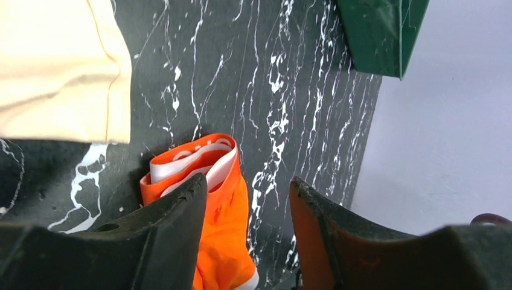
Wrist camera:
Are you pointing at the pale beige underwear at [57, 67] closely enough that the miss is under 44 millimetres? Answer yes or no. No
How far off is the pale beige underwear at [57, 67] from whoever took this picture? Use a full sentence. The camera sees the pale beige underwear at [57, 67] at a depth of 121 millimetres.
